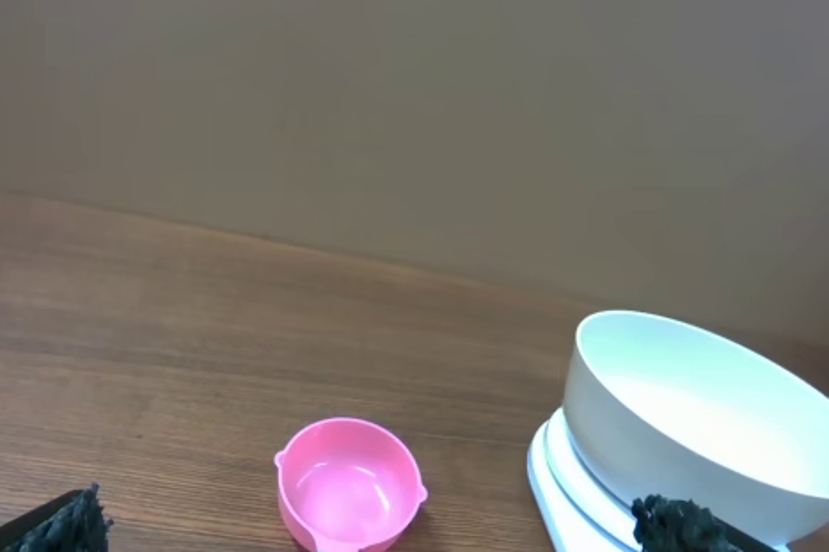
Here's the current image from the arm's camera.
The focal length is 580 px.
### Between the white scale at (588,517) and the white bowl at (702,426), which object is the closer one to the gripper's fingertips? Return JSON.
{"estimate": "white scale"}

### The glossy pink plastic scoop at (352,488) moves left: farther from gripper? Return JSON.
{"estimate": true}

